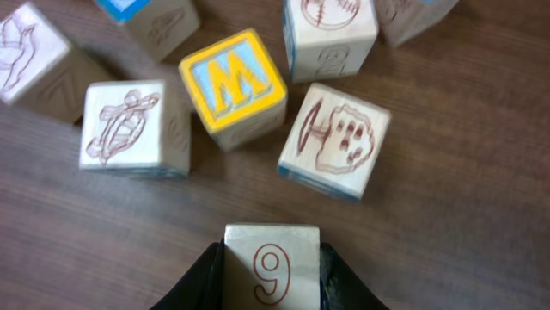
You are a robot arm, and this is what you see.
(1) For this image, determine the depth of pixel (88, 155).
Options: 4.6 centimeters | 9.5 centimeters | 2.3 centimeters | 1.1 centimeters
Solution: 9.5 centimeters
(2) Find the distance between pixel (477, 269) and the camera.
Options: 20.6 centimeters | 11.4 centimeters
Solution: 11.4 centimeters
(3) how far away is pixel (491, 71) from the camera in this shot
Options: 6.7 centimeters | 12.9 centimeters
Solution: 12.9 centimeters
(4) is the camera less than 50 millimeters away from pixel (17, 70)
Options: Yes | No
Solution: No
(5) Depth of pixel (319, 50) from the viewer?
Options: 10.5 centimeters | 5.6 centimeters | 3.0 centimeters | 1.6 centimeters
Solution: 10.5 centimeters
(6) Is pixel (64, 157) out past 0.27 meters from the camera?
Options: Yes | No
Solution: No
